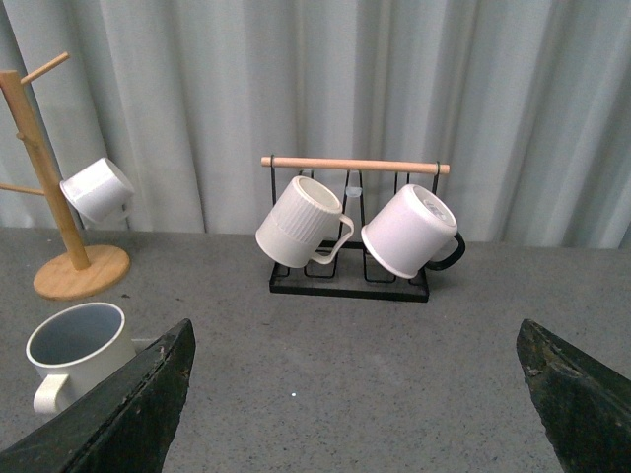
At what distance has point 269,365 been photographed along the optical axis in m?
0.447

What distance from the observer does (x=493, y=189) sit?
647mm

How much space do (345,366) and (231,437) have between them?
144 mm

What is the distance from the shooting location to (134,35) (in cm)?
52.6

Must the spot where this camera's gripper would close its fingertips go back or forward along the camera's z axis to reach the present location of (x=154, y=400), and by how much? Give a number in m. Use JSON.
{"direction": "back", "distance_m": 0.022}

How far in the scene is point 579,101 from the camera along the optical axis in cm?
57.6

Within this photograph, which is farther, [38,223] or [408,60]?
[38,223]

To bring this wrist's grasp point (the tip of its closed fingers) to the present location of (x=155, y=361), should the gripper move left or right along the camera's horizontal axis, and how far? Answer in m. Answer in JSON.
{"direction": "left", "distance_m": 0.041}

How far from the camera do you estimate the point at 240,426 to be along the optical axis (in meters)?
0.382

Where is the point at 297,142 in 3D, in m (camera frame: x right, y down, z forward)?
(-0.031, -0.161, 0.638)

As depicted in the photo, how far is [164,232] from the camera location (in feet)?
2.346

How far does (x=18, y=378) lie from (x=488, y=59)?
73.0cm

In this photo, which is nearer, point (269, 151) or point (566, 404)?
point (566, 404)

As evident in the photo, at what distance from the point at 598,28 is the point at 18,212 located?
0.978 metres

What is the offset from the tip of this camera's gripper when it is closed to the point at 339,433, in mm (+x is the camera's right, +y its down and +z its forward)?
(14, 162, 275)

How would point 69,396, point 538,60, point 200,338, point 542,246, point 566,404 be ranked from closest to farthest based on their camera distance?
1. point 566,404
2. point 69,396
3. point 200,338
4. point 538,60
5. point 542,246

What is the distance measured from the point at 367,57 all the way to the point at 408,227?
0.269 metres

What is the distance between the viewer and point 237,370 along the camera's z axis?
0.441m

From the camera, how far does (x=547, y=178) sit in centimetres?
65.0

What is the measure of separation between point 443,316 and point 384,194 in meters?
0.198

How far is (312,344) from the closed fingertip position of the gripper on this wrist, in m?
0.389

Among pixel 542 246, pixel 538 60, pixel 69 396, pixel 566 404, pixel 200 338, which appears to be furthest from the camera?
pixel 542 246

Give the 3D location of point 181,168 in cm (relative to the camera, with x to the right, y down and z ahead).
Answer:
(-22.1, -11.9, 64.3)

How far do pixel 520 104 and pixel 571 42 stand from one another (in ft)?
0.344

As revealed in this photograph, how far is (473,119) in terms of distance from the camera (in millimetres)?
621

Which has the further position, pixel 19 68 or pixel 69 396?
pixel 19 68

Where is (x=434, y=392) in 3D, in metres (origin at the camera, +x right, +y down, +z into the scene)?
(0.125, 0.161, 0.415)
